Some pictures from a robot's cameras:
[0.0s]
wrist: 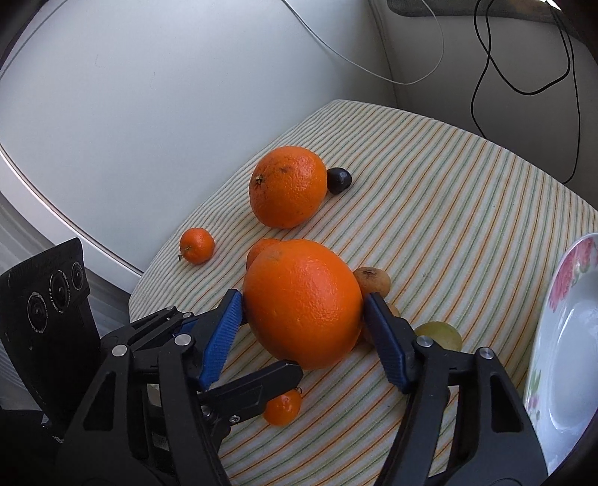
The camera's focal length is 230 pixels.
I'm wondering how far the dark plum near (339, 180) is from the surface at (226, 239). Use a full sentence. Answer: The segment joining the surface at (226, 239) and the dark plum near (339, 180) has a length of 4.9 inches.
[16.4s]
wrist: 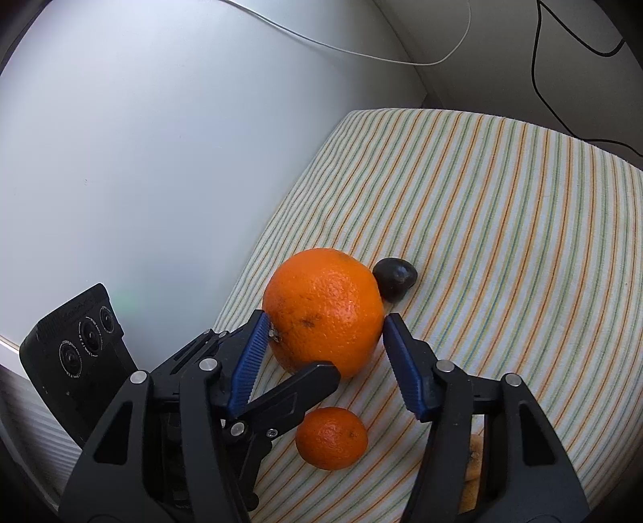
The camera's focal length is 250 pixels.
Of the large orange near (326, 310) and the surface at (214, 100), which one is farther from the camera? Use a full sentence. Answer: From the camera's viewpoint, the farther of the surface at (214, 100) and the large orange near (326, 310) is the surface at (214, 100).
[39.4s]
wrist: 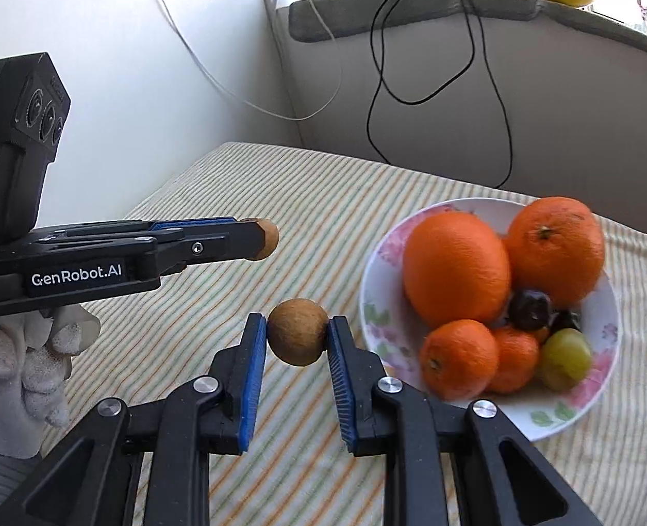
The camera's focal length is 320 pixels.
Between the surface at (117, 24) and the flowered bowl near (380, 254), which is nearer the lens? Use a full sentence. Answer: Of the flowered bowl near (380, 254) and the surface at (117, 24), the one in front from the camera's view is the flowered bowl near (380, 254).
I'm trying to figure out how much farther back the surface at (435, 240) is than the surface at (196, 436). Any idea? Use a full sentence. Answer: The offset in depth of the surface at (435, 240) relative to the surface at (196, 436) is 4.1 inches.
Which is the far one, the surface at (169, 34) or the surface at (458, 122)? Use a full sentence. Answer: Between the surface at (169, 34) and the surface at (458, 122), the object deeper in the scene is the surface at (458, 122).
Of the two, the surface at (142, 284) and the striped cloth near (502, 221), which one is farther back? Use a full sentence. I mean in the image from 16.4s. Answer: Of the surface at (142, 284) and the striped cloth near (502, 221), the camera is farther from the surface at (142, 284).
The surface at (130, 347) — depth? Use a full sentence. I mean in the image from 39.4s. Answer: The surface at (130, 347) has a depth from the camera of 8.5 inches.
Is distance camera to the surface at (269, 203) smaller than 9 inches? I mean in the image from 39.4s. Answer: no
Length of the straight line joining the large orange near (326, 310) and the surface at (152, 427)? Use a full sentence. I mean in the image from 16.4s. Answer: From the large orange near (326, 310) to the surface at (152, 427) it is 3.2 inches.
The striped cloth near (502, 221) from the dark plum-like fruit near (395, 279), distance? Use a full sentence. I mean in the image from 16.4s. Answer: The estimated distance from the dark plum-like fruit near (395, 279) to the striped cloth near (502, 221) is 2.6 inches.
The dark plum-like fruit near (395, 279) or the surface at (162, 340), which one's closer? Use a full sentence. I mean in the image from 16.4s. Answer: The nearer to the camera, of the surface at (162, 340) and the dark plum-like fruit near (395, 279), is the dark plum-like fruit near (395, 279).
